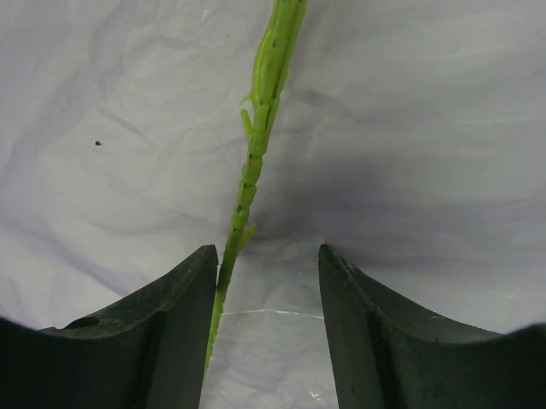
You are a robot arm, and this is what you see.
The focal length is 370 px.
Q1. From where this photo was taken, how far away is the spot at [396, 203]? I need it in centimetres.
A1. about 13.6 centimetres

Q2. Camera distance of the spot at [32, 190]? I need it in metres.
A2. about 0.174 metres

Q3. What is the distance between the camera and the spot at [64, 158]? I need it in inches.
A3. about 6.4 inches

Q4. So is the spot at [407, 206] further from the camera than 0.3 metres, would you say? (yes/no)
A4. no

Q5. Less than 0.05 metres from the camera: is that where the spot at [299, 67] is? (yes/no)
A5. no

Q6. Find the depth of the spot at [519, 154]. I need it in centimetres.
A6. about 12.0 centimetres

